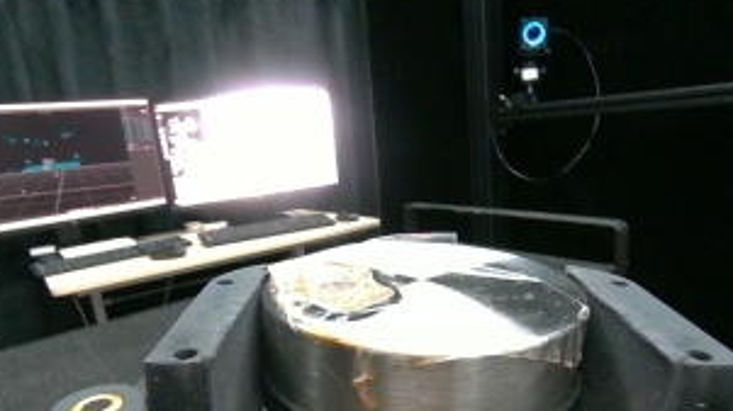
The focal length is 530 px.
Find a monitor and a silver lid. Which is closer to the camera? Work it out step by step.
Monitor: pixel (42, 164), depth ≈ 188.6 cm
Silver lid: pixel (422, 368), depth ≈ 7.3 cm
Comparison: 7.3 < 188.6
Closer: silver lid
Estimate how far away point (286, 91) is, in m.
2.217
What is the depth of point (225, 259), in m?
1.687
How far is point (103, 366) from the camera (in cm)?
25.4
